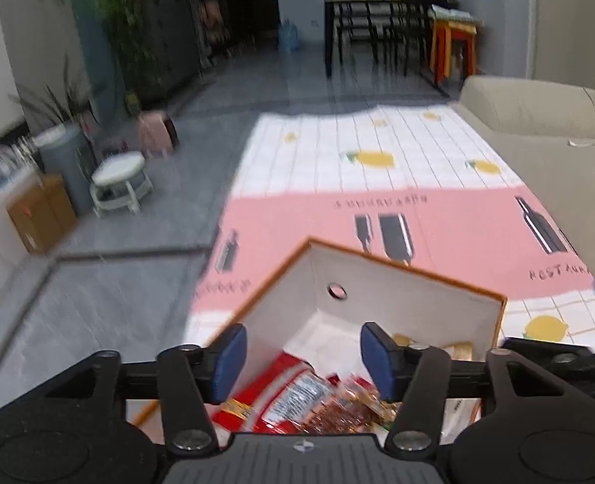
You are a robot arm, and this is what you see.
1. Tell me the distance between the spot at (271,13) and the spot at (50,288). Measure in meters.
About 5.226m.
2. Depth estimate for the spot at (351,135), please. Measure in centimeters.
About 91.4cm from the camera.
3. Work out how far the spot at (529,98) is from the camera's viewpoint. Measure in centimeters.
Around 94.5cm.
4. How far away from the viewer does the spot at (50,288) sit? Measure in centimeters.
Roughly 118.8cm.
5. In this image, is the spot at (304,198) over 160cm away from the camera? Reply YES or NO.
NO
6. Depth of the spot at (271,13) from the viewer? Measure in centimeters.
Roughly 491.6cm from the viewpoint.
